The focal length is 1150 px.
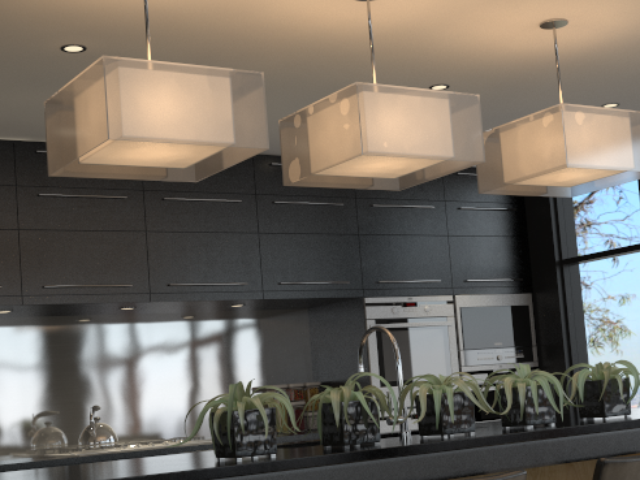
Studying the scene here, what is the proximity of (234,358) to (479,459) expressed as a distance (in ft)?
13.1

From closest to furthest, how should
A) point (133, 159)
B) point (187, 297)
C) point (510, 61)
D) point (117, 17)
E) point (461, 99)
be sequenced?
point (133, 159), point (461, 99), point (117, 17), point (510, 61), point (187, 297)

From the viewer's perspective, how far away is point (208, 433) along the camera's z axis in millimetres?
7265

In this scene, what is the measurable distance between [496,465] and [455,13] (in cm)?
194

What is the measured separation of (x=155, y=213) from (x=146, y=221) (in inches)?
2.9

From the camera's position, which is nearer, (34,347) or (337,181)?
(337,181)

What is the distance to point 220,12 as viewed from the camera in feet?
14.7

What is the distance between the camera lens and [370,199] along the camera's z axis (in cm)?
736

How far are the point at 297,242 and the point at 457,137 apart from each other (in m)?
2.97

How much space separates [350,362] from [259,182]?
131cm

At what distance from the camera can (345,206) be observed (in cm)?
725

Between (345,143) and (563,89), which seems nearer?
(345,143)

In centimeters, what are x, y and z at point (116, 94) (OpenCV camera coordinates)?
(-60, -43, 348)

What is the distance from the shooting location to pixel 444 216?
765 cm

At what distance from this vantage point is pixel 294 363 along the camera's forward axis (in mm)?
7673

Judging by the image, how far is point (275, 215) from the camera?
6.97 metres

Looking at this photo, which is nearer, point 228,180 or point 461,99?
point 461,99

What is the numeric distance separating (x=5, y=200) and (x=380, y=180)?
7.97 feet

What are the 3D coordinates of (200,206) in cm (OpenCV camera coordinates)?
(-69, -19, 672)

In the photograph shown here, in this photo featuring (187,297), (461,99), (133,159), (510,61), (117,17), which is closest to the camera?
(133,159)

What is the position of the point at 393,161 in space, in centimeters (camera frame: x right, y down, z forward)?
(27, -29, 422)

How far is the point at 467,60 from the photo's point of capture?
5.35 metres

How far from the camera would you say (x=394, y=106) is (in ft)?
13.2
